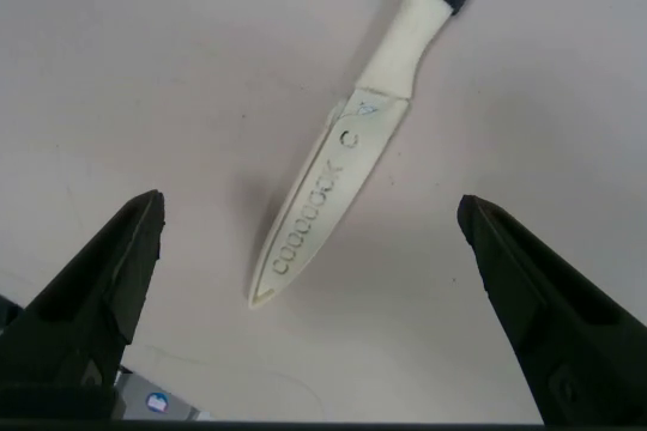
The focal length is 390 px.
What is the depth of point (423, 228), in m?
0.185
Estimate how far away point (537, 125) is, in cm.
17.7
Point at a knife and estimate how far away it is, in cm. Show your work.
Pixel: (364, 117)
Endpoints: (321, 132), (374, 163)
Apparent size = √((374 − 321)² + (163 − 132)²) = 61 px
Real size ≈ 2.7 cm
Depth = focal length × real size ÷ apparent size = 390 × 2.7 ÷ 61 = 17.3 cm
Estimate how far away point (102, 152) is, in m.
0.181
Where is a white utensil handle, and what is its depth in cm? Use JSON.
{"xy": [386, 78], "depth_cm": 16.9}
